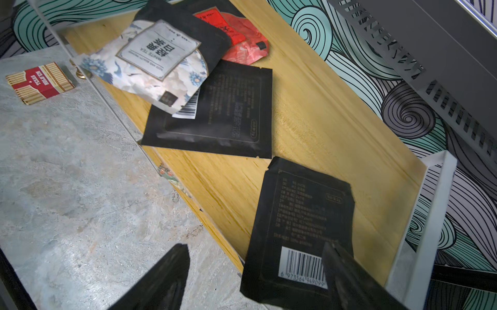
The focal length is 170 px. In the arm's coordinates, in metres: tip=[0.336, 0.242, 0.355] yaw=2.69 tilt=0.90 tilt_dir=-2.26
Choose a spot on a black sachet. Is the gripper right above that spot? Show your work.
Black sachet: at (301, 228)
Where the gripper would land: (245, 249)
Offset right in the image ≈ 0.040 m
Offset up in the image ≈ 0.013 m
Image right, in the arm's axes = (cos(yaw), sin(yaw)) = (cos(2.69), sin(2.69)) = (-0.900, 0.436)
Image up, in the arm's axes = (-sin(yaw), cos(yaw)) = (-0.436, -0.900)
Move = offset right × image right + offset up × image up = 0.040 × (-0.900, 0.436) + 0.013 × (-0.436, -0.900) = (-0.042, 0.006) m
New position = tip + move = (0.336, 0.242) + (-0.042, 0.006) = (0.294, 0.248) m
Length of the move = √((-0.042)² + 0.006²) = 0.042 m
Lined up (within 0.02 m)? 0.042 ≥ 0.02, so no
